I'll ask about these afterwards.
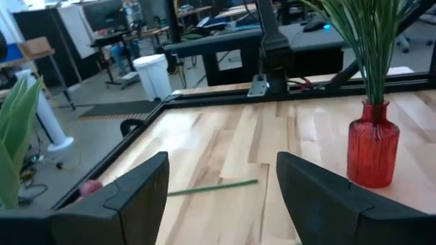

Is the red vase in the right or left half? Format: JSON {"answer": "right"}
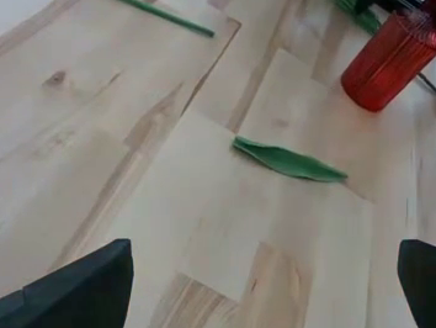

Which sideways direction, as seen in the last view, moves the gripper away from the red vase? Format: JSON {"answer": "left"}
